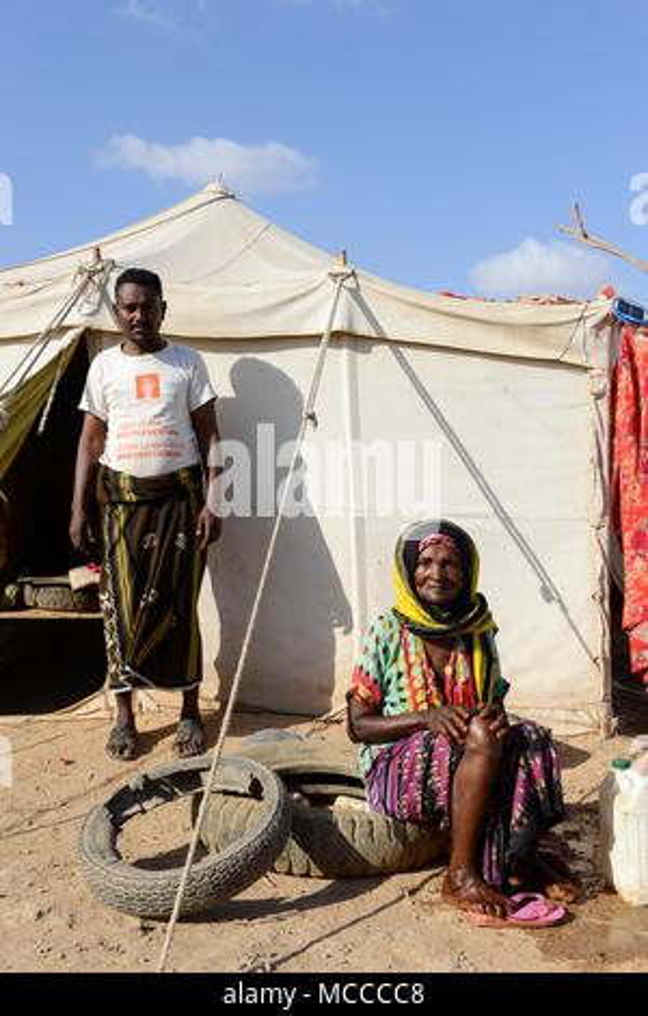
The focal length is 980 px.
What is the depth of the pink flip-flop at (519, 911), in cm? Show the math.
Opposite edges: (467, 912), (566, 911)
Actual span ≈ 28.2 cm
Apparent span = √((566 − 467)² + (912 − 911)²) = 99 px
Depth = focal length × actual span ÷ apparent span = 980 × 28.2 ÷ 99 = 279.2 cm
